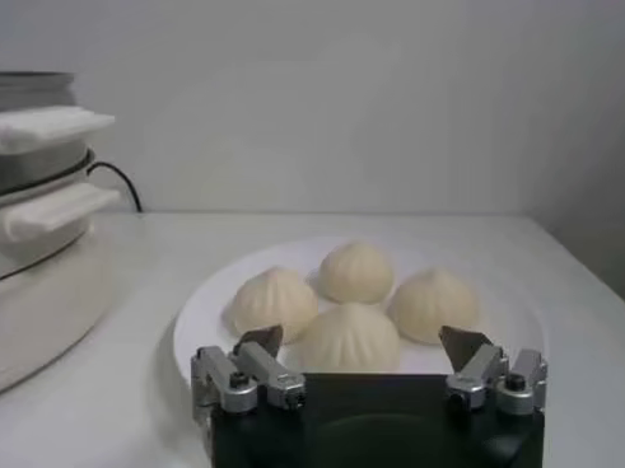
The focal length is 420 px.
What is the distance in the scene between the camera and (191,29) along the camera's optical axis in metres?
0.593

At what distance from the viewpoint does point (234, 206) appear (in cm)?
69.6

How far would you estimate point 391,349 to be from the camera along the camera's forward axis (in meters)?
0.312

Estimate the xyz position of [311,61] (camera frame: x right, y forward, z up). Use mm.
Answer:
(-1, 598, 247)

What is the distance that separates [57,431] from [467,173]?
0.603m

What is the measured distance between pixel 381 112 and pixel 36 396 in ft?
1.730

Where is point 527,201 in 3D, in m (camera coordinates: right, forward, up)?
(0.360, 0.670, 0.054)

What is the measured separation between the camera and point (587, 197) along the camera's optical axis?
0.662 meters

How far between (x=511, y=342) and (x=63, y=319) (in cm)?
38.9

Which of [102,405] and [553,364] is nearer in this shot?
[102,405]

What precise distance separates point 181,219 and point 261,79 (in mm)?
251

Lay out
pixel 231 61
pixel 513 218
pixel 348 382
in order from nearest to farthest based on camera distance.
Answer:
pixel 348 382 → pixel 231 61 → pixel 513 218

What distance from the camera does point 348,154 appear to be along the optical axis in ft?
2.140

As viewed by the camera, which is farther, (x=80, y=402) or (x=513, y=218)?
(x=513, y=218)

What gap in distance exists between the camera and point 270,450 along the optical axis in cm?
12.2

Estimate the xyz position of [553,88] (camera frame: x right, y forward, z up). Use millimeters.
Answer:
(360, 595, 218)

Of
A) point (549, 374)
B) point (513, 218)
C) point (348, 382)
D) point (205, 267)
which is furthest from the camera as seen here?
point (513, 218)

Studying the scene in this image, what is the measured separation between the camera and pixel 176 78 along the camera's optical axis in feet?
2.034

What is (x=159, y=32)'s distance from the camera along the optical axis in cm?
59.8

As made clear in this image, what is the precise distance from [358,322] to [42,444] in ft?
0.755

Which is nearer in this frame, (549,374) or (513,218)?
(549,374)

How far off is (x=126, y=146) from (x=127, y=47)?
0.144 metres

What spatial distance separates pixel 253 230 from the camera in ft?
2.077
